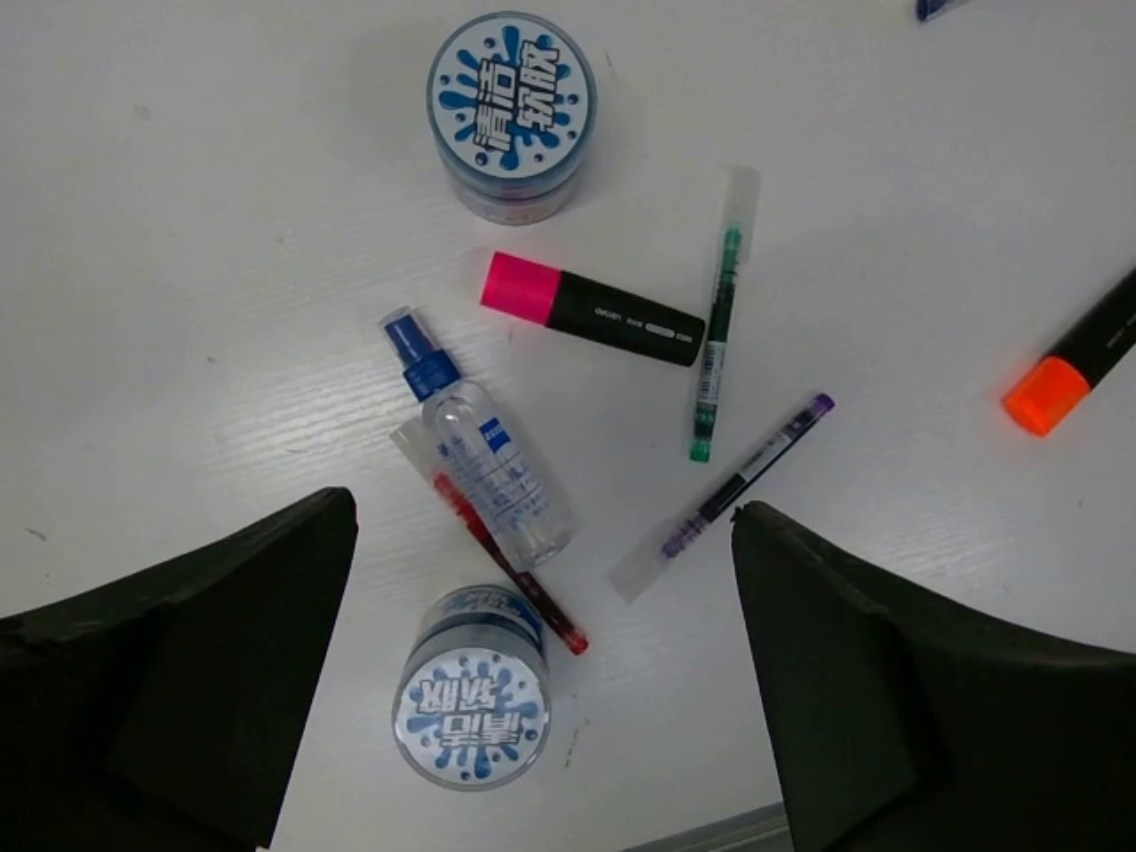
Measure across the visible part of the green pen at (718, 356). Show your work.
Real size ≈ 14.4 cm
Edges: (704, 462), (745, 167)
Size in the image = √((745 − 704)² + (462 − 167)²) = 298 px
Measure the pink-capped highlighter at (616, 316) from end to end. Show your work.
Real size ≈ 10.4 cm
Edges: (486, 278), (700, 342)
Size in the image = √((700 − 486)² + (342 − 278)²) = 223 px
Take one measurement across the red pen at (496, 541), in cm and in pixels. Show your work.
Real size ≈ 14.1 cm
Edges: (402, 426), (586, 651)
Size in the image = √((586 − 402)² + (651 − 426)²) = 291 px
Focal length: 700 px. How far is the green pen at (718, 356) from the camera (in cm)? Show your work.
Distance = focal length × real size ÷ size in the image = 700 × 14.4 ÷ 298 = 33.8 cm
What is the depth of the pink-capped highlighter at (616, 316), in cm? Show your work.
Distance = focal length × real size ÷ size in the image = 700 × 10.4 ÷ 223 = 32.6 cm
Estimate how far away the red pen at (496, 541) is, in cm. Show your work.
Distance = focal length × real size ÷ size in the image = 700 × 14.1 ÷ 291 = 33.9 cm
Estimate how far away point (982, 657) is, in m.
0.063
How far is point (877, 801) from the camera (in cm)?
7.9
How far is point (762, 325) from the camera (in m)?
0.341
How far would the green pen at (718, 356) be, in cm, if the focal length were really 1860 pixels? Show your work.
Distance = focal length × real size ÷ size in the image = 1860 × 14.4 ÷ 298 = 89.9 cm
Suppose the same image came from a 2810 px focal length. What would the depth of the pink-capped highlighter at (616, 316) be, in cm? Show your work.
Distance = focal length × real size ÷ size in the image = 2810 × 10.4 ÷ 223 = 131.0 cm
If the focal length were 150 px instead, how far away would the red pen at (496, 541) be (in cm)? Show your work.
Distance = focal length × real size ÷ size in the image = 150 × 14.1 ÷ 291 = 7.3 cm
